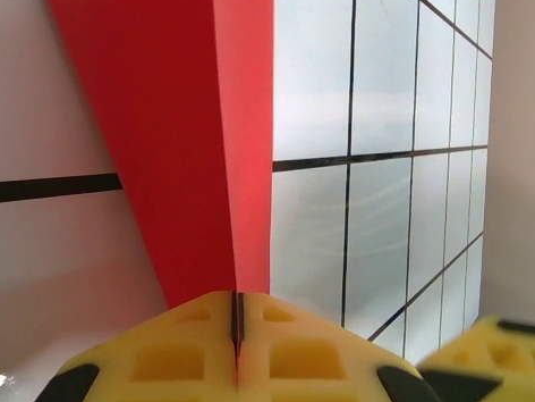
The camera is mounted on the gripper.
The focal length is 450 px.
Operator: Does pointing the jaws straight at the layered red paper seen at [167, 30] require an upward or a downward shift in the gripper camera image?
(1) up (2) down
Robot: 1
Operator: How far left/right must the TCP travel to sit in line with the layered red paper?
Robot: 1.7 centimeters left
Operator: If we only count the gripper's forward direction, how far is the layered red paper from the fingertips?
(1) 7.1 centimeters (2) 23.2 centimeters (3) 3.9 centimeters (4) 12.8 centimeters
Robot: 3
